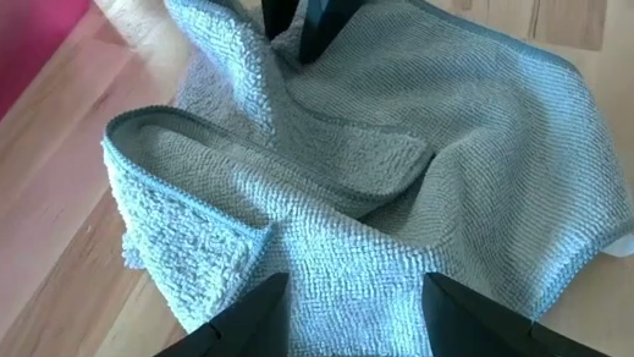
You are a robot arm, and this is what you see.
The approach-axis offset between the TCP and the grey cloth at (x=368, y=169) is 8cm.
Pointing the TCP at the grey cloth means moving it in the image up.
